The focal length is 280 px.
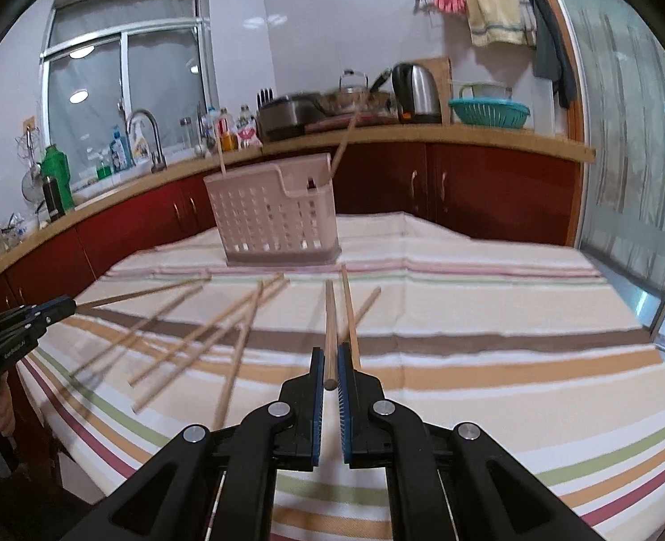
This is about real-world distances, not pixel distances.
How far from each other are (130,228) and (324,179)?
75.8cm

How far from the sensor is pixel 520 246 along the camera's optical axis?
0.371m

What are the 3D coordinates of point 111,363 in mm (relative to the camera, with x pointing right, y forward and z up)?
(-265, 235, -106)

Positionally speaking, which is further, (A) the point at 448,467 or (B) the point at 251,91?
(B) the point at 251,91

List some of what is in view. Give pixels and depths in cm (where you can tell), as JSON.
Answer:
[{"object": "glass door", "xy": [617, 142]}, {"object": "red-fronted kitchen counter", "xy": [461, 134], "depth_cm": 51.9}, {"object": "sink tap", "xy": [157, 145], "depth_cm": 105.3}, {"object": "striped tablecloth", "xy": [483, 344], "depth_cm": 21.0}, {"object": "kettle", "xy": [416, 93], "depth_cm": 68.3}, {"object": "teal basket", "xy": [490, 108], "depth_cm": 64.2}]

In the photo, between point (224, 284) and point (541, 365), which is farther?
point (224, 284)

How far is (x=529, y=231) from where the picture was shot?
51.1 centimetres

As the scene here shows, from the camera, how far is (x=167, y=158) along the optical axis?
3.961 feet

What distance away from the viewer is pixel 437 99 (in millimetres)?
708

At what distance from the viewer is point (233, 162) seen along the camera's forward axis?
97.0cm

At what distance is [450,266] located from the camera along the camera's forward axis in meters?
0.338

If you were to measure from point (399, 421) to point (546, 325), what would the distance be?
24.2cm

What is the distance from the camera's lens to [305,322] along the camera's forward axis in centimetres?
27.3

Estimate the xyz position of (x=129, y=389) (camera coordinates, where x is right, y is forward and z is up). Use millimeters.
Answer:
(-206, 202, -116)

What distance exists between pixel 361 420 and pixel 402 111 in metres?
0.887

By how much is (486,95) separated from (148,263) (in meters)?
1.124

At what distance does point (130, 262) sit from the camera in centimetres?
54.9

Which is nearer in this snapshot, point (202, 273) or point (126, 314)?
point (126, 314)
